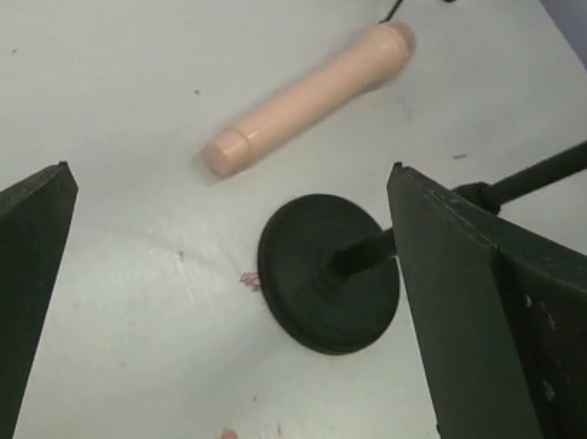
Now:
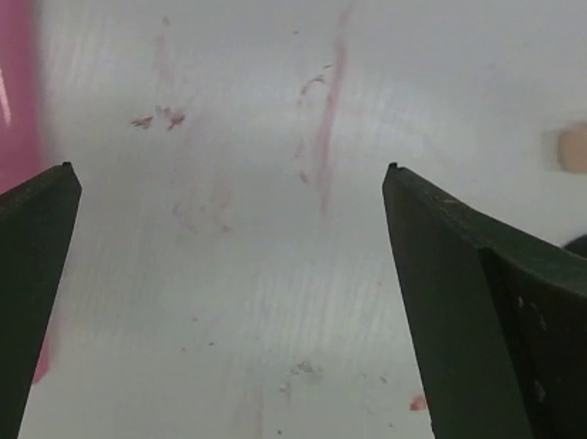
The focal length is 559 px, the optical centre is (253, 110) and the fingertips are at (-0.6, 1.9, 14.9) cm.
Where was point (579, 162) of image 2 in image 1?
[222, 166]
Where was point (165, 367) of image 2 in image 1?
out of view
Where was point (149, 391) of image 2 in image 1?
out of view
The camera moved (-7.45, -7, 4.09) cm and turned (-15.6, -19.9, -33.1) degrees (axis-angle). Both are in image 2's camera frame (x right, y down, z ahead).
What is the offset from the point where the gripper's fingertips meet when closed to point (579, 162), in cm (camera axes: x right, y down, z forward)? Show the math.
Same point in image 1: (222, 166)
Lens distortion: small
Without the rotation = (222, 166) rotated by (15.6, 19.9, 33.1) degrees = (429, 49)
Parallax in x = 429 - 579 = -150 px
Pixels from centre = 429 - 253 = 176 px
Depth = (focal length * move right - pixels from centre * move ahead) / parallax = (559 * (-7.45) - 176 * 4.09) / (-150) = (-4164.55 - 719.84) / (-150) = -4884.39 / (-150) = 32.6 cm
Right of the camera: about 19.3 cm
Down from the camera: about 3.1 cm
From the fingertips = (right, down, depth) - fingertips = (19.3, 3.1, 32.6) - (-0.6, 1.9, 14.9) = (19.9, 1.2, 17.7) cm
Is that point where the fingertips would close? no
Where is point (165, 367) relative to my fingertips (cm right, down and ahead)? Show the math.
Same point in image 1: out of view, so can't triangulate
Estimated depth: about 27.2 cm
Right of the camera = (x - centre x) * depth / focal length = (165 - 253) * 27.2 / 559 = -4.3 cm
Down from the camera = (y - centre y) * depth / focal length = (367 - 110) * 27.2 / 559 = 12.5 cm
From the fingertips = (right, down, depth) - fingertips = (-4.3, 12.5, 27.2) - (-0.6, 1.9, 14.9) = (-3.7, 10.6, 12.3) cm
Is that point where the fingertips would close? no
